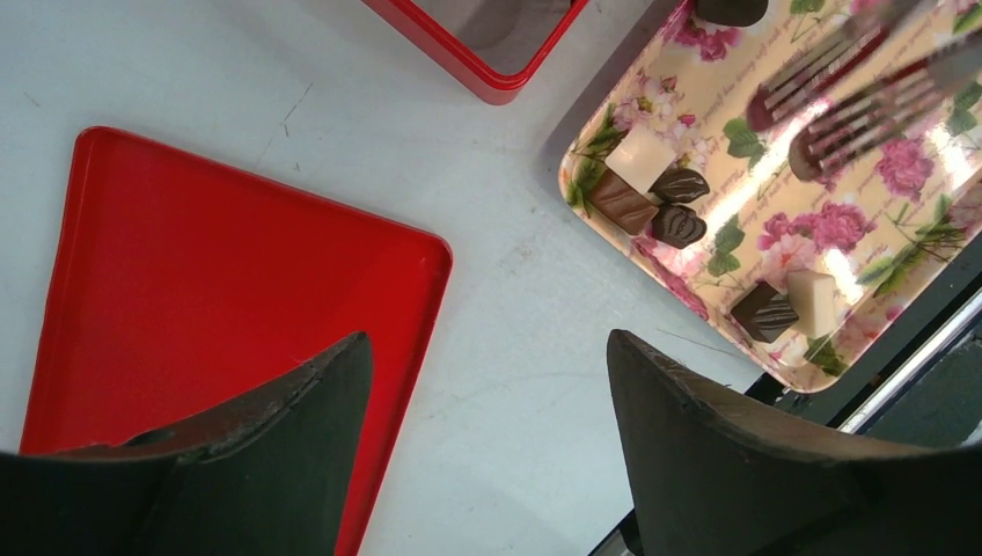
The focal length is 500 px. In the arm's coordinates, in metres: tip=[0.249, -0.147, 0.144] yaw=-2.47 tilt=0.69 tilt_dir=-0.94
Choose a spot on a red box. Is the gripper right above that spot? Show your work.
Red box: pixel (496, 86)
Where the gripper would land: (480, 263)
Error right in the image ≈ 0.006 m
Error up in the image ≈ 0.086 m
Image right, in the arm's axes = (cos(yaw), sin(yaw)) = (cos(-2.47), sin(-2.47)) = (-0.783, -0.622)
Image up, in the arm's axes = (-sin(yaw), cos(yaw)) = (0.622, -0.783)
Move = error right * image right + error up * image up = 0.006 * (-0.783, -0.622) + 0.086 * (0.622, -0.783) = (0.049, -0.071) m
New position = tip + move = (0.249, -0.147) + (0.049, -0.071) = (0.298, -0.218) m
Length of the move = sqrt(0.049^2 + (-0.071)^2) = 0.086 m
Lined up (within 0.02 m)? 0.086 >= 0.02, so no
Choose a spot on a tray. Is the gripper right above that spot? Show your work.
Tray: pixel (874, 226)
Where the gripper would land: (480, 263)
Error right in the image ≈ 0.230 m
Error up in the image ≈ 0.021 m
Image right, in the arm's axes = (cos(yaw), sin(yaw)) = (cos(-2.47), sin(-2.47)) = (-0.783, -0.622)
Image up, in the arm's axes = (-sin(yaw), cos(yaw)) = (0.622, -0.783)
Move = error right * image right + error up * image up = 0.230 * (-0.783, -0.622) + 0.021 * (0.622, -0.783) = (-0.167, -0.160) m
New position = tip + move = (0.249, -0.147) + (-0.167, -0.160) = (0.082, -0.307) m
Length of the move = sqrt((-0.167)^2 + (-0.160)^2) = 0.231 m
Lined up (within 0.02 m)? 0.231 >= 0.02, so no
